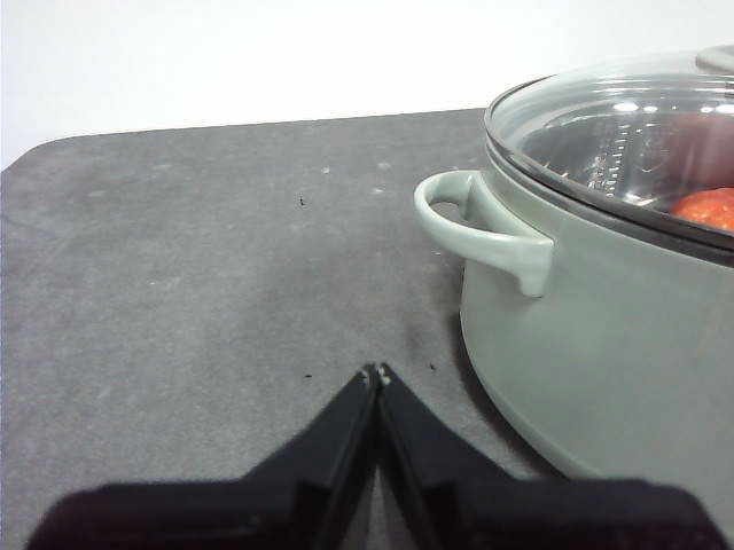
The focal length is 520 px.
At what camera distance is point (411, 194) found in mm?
521

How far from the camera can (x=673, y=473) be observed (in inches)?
7.22

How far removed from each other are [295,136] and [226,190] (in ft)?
0.593

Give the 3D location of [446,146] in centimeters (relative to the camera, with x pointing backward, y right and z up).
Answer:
(-63.5, 8.7, 15.9)

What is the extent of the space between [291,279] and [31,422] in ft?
0.603

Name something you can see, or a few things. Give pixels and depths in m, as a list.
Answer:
- small orange-red pumpkin (710, 209): 0.264 m

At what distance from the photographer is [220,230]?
467 mm

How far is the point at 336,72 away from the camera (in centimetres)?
73.1

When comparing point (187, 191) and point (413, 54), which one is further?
point (413, 54)

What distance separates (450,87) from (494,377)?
61.6 centimetres

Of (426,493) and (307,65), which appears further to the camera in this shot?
(307,65)

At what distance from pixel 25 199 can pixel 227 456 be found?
1.429 ft

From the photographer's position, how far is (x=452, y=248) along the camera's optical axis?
197 millimetres

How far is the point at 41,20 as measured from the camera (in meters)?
0.644

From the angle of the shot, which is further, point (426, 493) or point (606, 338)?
point (606, 338)

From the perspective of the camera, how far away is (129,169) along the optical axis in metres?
0.607

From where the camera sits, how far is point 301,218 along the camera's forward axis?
484 mm

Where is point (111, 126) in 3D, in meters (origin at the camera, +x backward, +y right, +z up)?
(-0.724, -0.365, 0.207)
